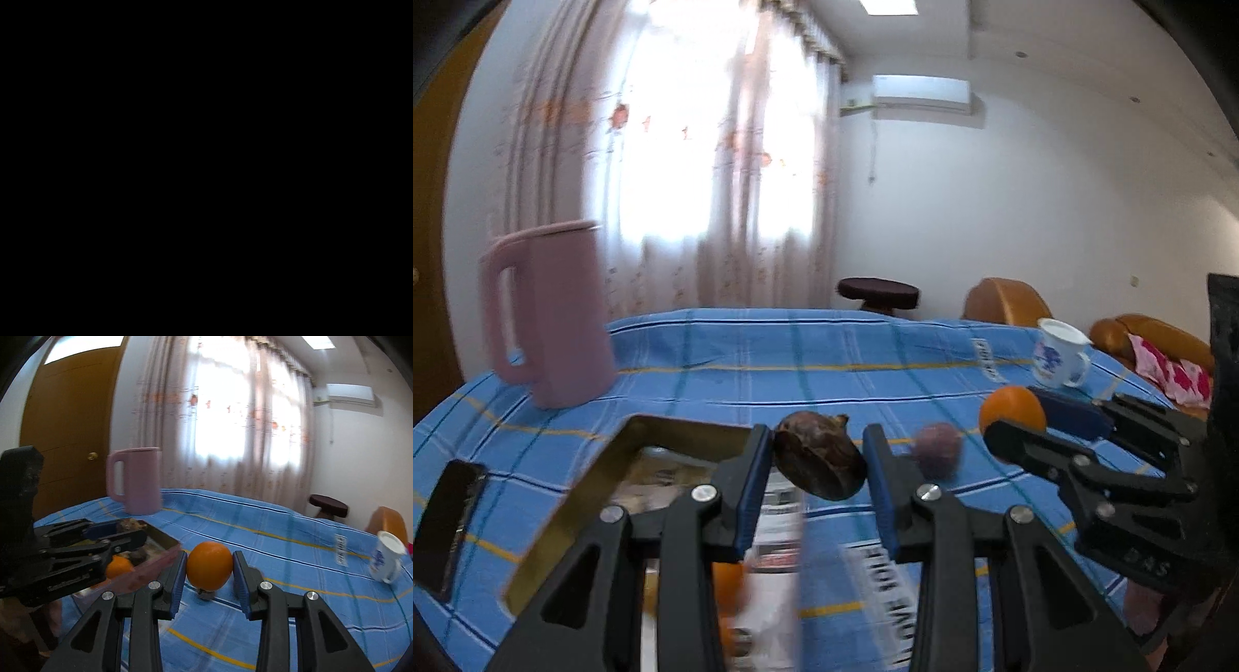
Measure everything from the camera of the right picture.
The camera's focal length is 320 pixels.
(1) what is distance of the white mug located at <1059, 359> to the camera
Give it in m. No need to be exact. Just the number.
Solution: 0.41
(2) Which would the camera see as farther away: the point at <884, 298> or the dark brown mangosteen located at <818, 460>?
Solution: point at <884, 298>
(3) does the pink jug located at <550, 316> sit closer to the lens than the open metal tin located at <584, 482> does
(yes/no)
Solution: no
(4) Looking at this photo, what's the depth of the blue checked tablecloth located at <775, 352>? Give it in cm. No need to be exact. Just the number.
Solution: 44
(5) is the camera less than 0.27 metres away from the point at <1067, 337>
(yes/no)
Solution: no
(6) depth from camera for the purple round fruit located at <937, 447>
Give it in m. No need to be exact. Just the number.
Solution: 0.23
